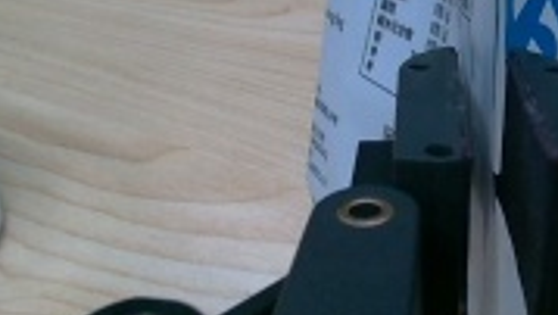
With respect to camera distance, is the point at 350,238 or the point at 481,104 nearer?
the point at 350,238

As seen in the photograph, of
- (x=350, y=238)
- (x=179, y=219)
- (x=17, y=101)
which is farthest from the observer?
(x=17, y=101)

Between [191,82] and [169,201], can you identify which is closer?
[169,201]

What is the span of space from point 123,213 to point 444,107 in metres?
0.176

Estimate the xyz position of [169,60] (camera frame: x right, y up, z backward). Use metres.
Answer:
(-0.046, 0.043, -0.309)

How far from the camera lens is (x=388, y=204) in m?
0.073

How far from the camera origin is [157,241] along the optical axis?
0.232m

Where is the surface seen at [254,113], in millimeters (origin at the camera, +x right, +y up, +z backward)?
(-9, 17, -270)

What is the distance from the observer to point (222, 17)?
12.97 inches

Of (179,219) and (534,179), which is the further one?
(179,219)

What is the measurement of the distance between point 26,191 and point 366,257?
21.9 cm

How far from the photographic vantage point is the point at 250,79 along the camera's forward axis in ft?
0.941

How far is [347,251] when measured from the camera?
67 mm

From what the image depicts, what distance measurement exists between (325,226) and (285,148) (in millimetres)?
181

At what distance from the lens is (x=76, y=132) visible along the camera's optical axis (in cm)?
28.3

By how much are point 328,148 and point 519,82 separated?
67mm

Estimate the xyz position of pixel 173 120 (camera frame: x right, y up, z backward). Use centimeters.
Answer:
(-3.9, 1.5, -27.7)

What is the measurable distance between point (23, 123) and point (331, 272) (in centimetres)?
25.4

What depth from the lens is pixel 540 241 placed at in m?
0.074

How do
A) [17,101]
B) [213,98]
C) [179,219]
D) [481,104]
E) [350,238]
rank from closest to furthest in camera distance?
[350,238]
[481,104]
[179,219]
[213,98]
[17,101]

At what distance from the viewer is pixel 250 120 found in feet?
0.878

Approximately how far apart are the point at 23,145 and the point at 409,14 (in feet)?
0.662

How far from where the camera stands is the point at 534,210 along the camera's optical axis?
0.251 feet
